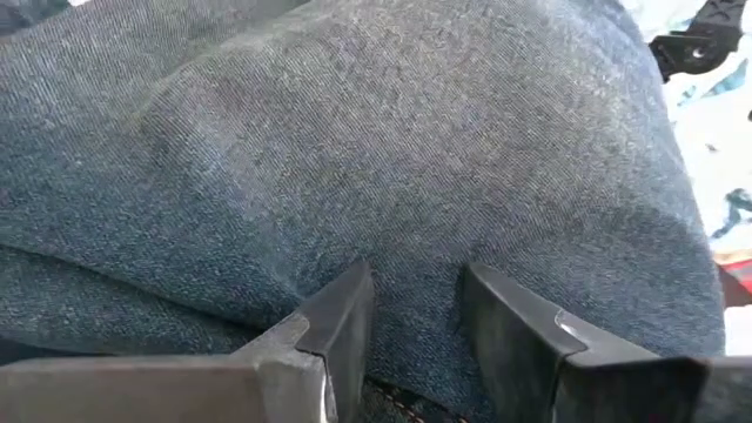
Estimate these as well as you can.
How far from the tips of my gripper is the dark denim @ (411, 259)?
0.007 m.

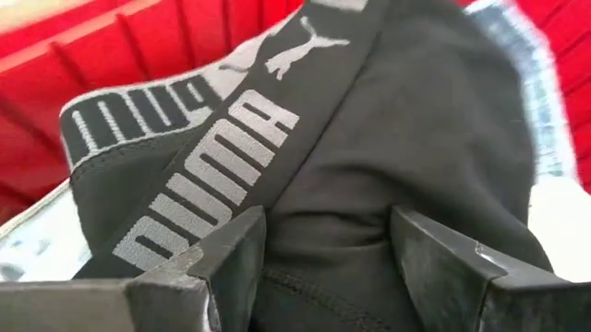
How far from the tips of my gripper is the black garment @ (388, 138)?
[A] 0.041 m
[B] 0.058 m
[A]

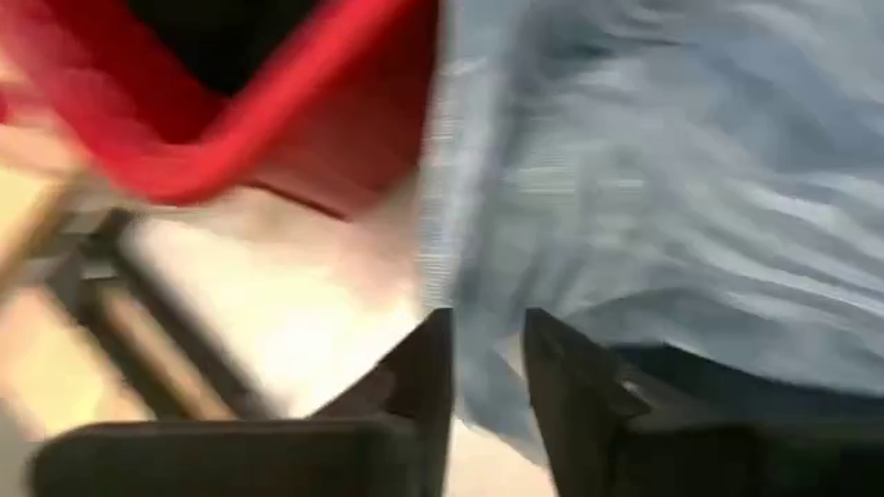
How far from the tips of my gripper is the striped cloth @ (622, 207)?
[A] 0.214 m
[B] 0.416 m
[A]

